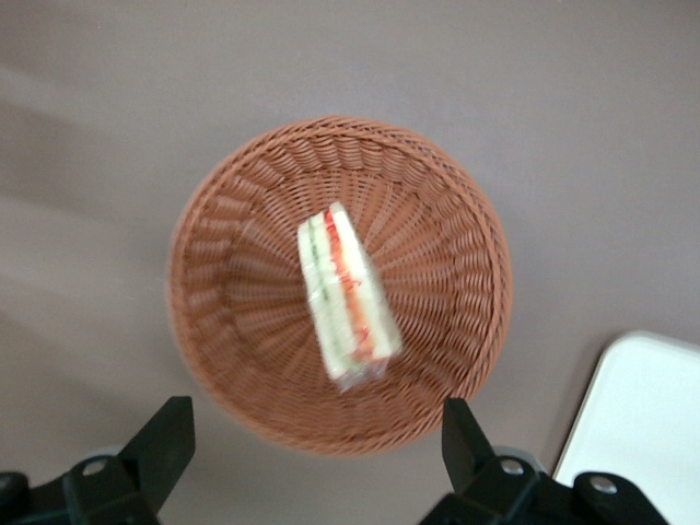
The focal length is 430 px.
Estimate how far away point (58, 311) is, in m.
0.417
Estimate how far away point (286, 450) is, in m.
0.434
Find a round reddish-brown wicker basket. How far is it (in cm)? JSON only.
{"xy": [429, 230], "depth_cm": 39.0}
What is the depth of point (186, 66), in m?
0.383
